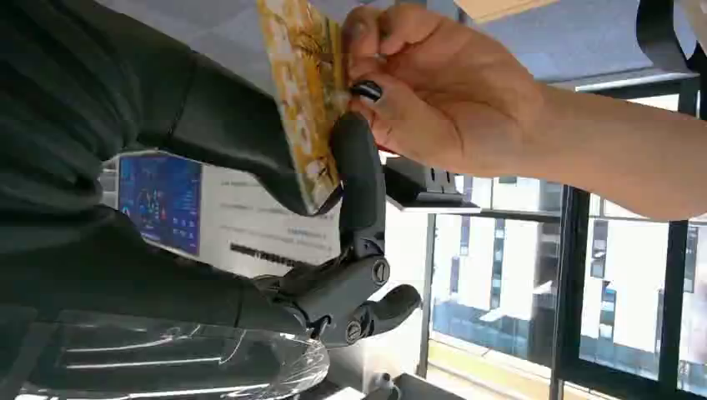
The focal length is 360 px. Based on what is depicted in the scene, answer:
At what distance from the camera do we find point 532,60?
2479mm

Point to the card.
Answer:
(307,92)
